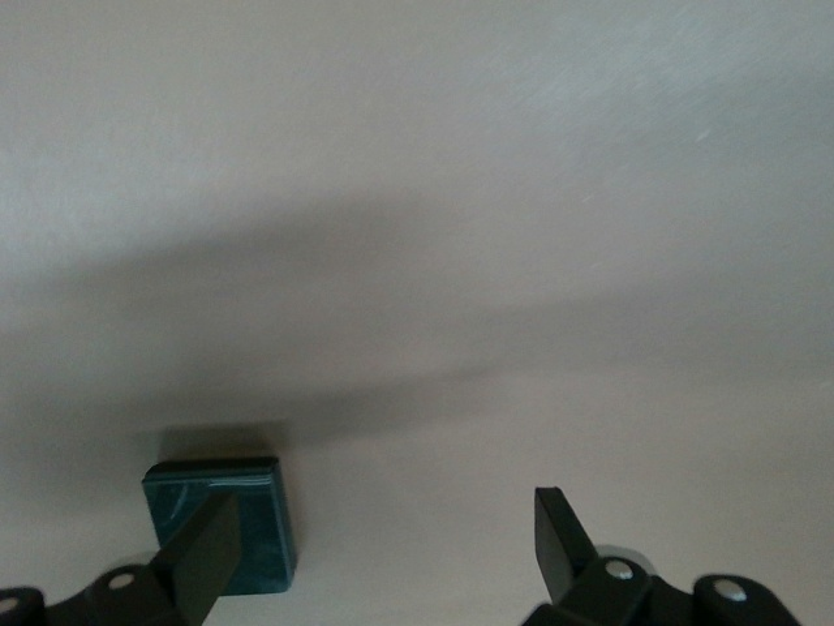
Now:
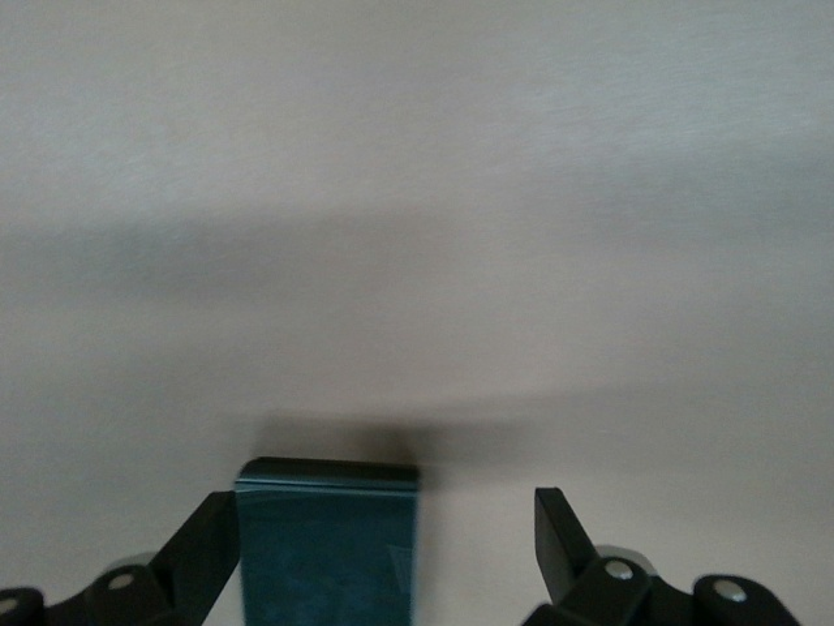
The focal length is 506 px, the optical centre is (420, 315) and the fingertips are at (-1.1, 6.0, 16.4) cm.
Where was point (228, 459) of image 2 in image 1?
[137, 465]
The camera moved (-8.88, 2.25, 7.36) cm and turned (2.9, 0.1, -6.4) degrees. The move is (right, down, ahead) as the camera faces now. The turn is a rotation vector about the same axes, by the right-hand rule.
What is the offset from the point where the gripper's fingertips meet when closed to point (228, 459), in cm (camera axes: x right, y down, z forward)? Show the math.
In image 1: (137, 465)
Lens distortion: small
Corrected for the turn = (137, 465) rotated by (-2.9, -0.1, 6.4) degrees = (115, 460)
Shift in x = 115 - 228 = -113 px
Pixels from centre = 115 - 420 = -305 px
Depth = (focal length * move right - pixels from centre * move ahead) / shift = (506 * (-8.88) - (-305) * 7.36) / (-113) = (-4493.28 - (-2244.8)) / (-113) = -2248.48 / (-113) = 19.9 cm
Right of the camera = (x - centre x) * depth / focal length = (228 - 420) * 19.9 / 506 = -7.6 cm
Down from the camera = (y - centre y) * depth / focal length = (459 - 315) * 19.9 / 506 = 5.7 cm
From the fingertips = (right, down, depth) - fingertips = (-7.6, 5.7, 19.9) - (-1.1, 6.0, 16.4) = (-6.5, -0.3, 3.5) cm
Would closing now pinch that exact spot? no
